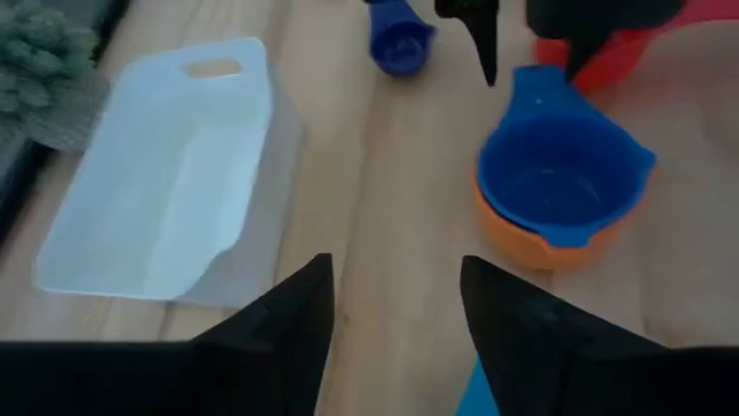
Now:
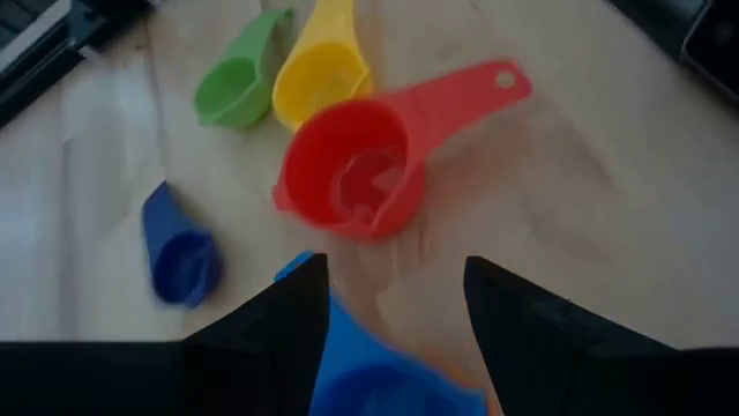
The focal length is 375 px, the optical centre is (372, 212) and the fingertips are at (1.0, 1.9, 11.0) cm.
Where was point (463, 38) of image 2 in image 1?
out of view
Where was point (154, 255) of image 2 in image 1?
[379, 26]
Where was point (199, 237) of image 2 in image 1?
[423, 27]
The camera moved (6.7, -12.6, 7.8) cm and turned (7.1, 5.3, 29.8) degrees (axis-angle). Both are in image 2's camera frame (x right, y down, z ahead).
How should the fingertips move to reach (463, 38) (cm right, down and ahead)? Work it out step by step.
In image 1: out of view, so can't triangulate
Depth by eye ≈ 24.3 cm
Right of the camera = (x − centre x) × depth / focal length = (463 − 372) × 24.3 / 375 = 5.9 cm
Down from the camera = (y − centre y) × depth / focal length = (38 − 212) × 24.3 / 375 = -11.3 cm
From the fingertips = (right, down, depth) − fingertips = (5.9, -11.3, 24.3) − (1.0, 1.9, 11.0) = (4.9, -13.2, 13.3) cm
Between the fingers? no
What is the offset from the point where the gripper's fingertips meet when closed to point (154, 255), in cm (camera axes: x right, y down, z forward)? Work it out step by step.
In image 1: (379, 26)
Lens distortion: small
With the camera's turn undone = (379, 26) rotated by (-7.1, -5.3, -29.8) degrees = (268, 106)
Disparity in y = 106 − 255 = -149 px
Pixels from centre = 106 − 212 = -106 px
Depth = (focal length × move down − pixels from centre × move ahead) / disparity = (375 × (-12.6) − (-106) × 7.8) / (-149) = (-4725 − (-826.8)) / (-149) = -3898.2 / (-149) = 26.2 cm
Right of the camera ≈ -15.4 cm
Down from the camera ≈ 3.1 cm
From the fingertips = (right, down, depth) − fingertips = (-15.4, 3.1, 26.2) − (1.0, 1.9, 11.0) = (-16.4, 1.2, 15.2) cm
Between the fingers? no
